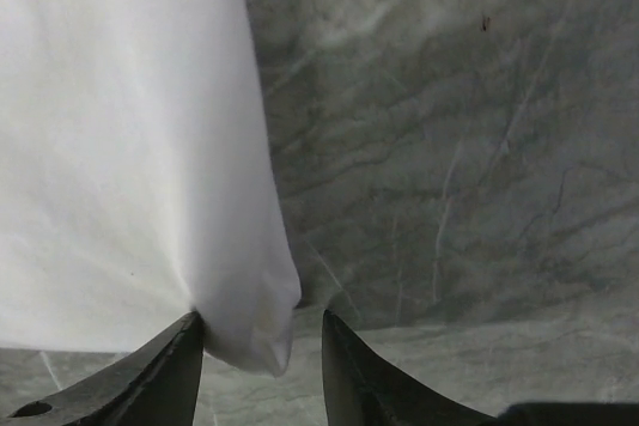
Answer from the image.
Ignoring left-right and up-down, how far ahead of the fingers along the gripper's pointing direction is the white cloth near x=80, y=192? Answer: ~2.0 cm
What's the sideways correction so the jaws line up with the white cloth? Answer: 5.1 cm left
